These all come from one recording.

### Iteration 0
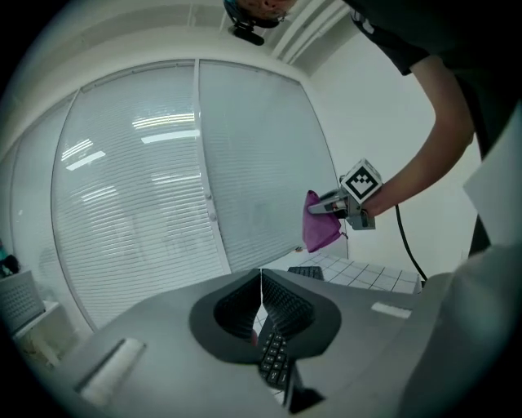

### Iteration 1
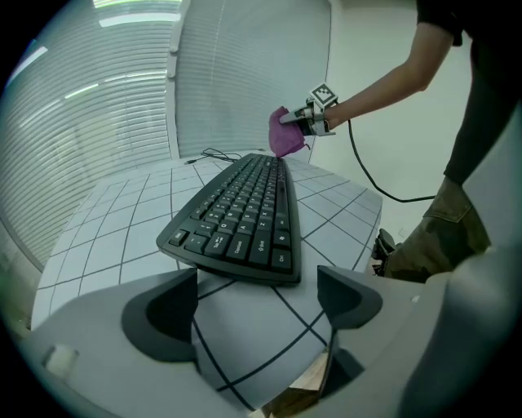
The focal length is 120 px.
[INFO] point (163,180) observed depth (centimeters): 25.9
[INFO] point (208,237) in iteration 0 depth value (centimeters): 57.3
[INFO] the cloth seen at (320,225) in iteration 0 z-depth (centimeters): 33.9
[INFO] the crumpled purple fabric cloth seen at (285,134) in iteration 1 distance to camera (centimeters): 38.2
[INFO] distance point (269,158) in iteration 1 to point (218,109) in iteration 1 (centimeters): 34.2
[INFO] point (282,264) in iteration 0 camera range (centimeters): 62.3
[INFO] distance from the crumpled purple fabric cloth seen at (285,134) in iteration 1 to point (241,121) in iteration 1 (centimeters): 31.2
